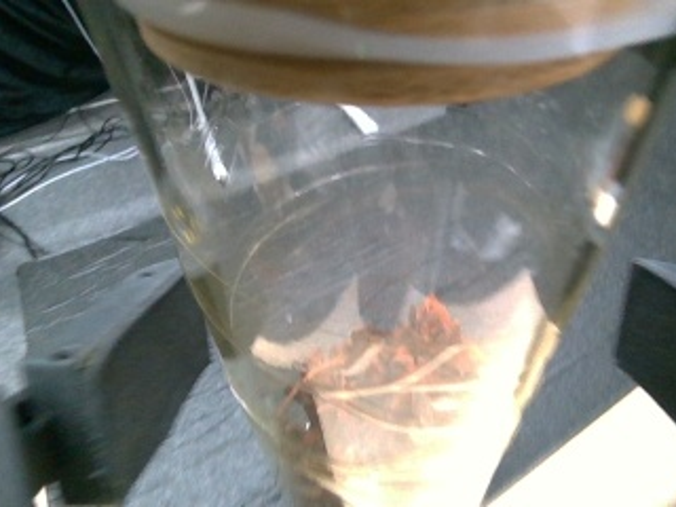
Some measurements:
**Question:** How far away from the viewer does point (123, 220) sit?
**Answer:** 157.6 cm.

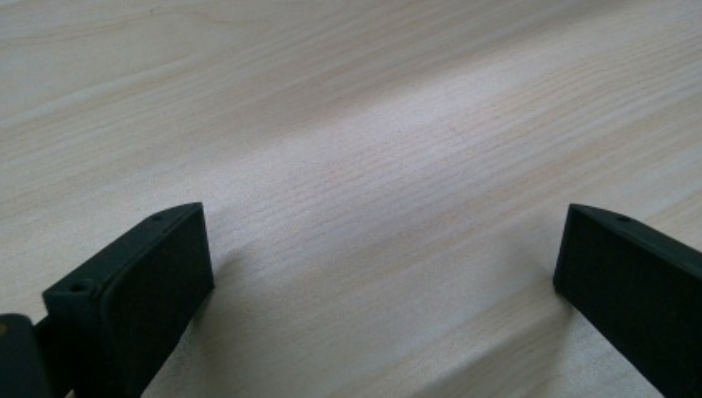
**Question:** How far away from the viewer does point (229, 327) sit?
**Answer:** 9.7 cm.

